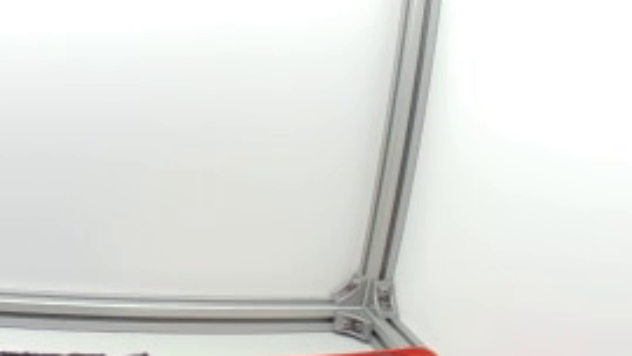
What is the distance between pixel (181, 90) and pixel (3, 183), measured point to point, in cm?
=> 25.7 centimeters.
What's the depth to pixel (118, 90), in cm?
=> 61.6 centimeters.
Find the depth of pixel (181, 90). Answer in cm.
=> 64.2 centimeters.
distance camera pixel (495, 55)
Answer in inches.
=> 22.2 inches.
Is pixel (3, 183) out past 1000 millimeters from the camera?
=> No.
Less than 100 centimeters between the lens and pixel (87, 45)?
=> Yes.
